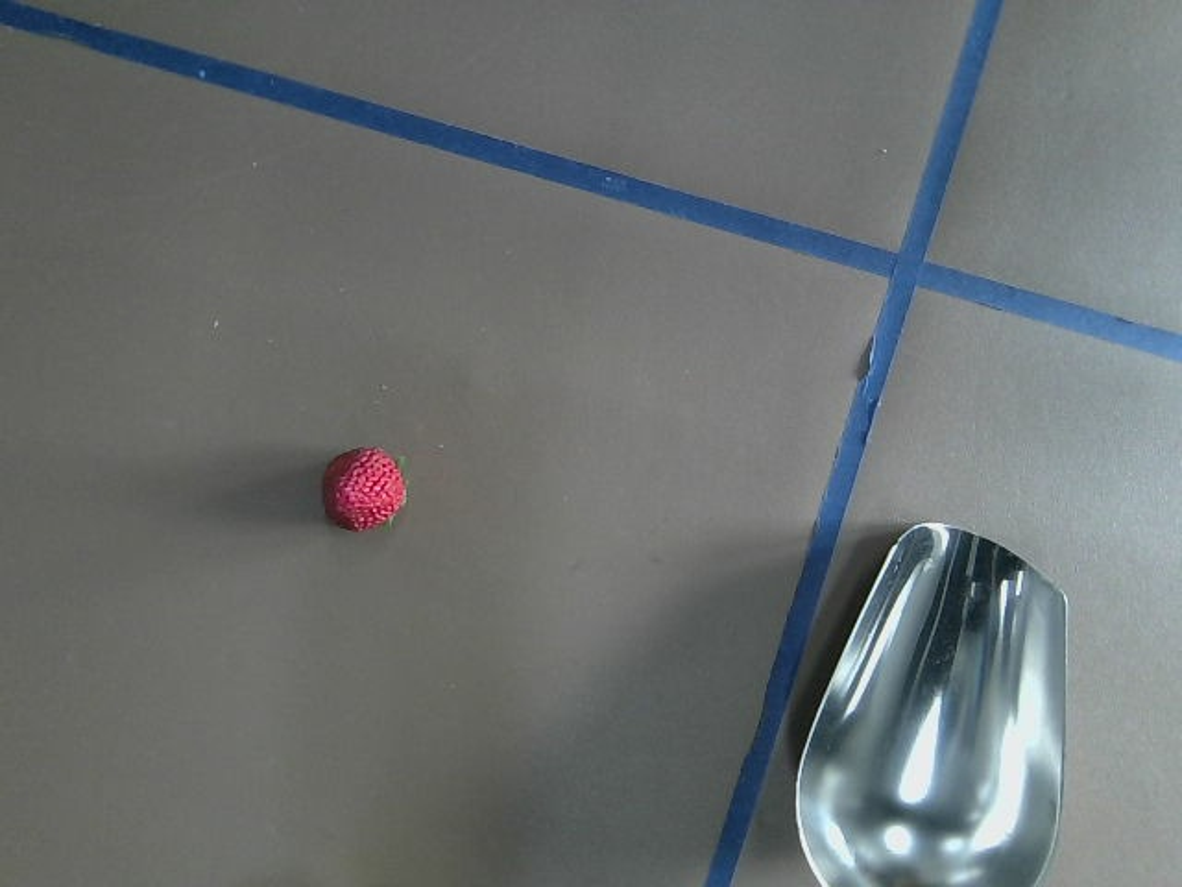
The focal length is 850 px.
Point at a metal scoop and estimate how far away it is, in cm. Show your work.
Pixel: (933, 714)
Edges: (821, 703), (1064, 710)
Apparent size = √((1064 - 821)² + (710 - 703)²) = 243 px
True size ≈ 9.4 cm
Depth = focal length × true size / apparent size = 850 × 9.4 / 243 = 32.9 cm
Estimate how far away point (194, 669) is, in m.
0.342
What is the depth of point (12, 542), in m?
0.340
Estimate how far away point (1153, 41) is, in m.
0.327
